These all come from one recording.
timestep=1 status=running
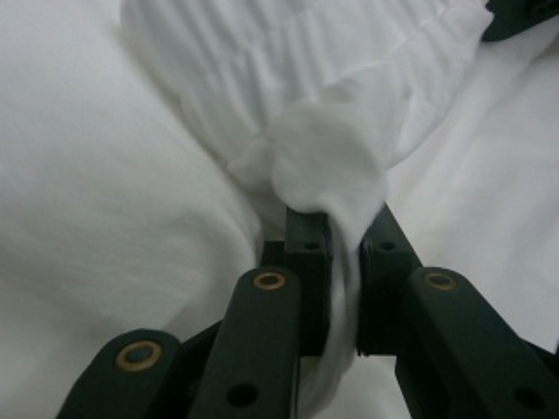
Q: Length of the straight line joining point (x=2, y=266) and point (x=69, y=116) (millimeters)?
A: 50mm
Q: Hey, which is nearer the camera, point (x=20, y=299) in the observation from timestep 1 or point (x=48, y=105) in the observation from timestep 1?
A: point (x=20, y=299) in the observation from timestep 1
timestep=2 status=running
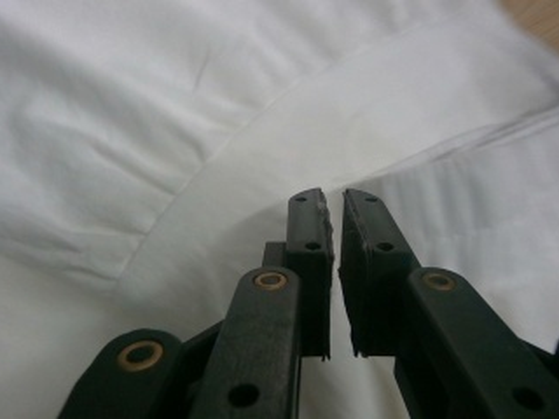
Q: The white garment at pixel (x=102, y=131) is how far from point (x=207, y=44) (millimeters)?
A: 78mm
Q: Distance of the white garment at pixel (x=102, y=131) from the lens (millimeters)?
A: 170mm
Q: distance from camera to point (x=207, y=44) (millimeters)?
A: 208mm
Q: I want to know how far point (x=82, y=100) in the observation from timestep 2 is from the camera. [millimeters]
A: 175mm
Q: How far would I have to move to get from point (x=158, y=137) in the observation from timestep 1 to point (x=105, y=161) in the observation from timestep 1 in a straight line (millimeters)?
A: 19mm
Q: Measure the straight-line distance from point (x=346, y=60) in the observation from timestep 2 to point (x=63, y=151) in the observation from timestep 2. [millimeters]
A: 168mm
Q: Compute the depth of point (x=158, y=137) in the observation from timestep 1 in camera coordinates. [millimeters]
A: 130mm
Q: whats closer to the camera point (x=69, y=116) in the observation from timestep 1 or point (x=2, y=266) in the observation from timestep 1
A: point (x=2, y=266) in the observation from timestep 1
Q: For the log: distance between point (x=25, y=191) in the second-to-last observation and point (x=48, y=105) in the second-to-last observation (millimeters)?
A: 31mm
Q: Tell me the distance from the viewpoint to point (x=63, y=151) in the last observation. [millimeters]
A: 161mm
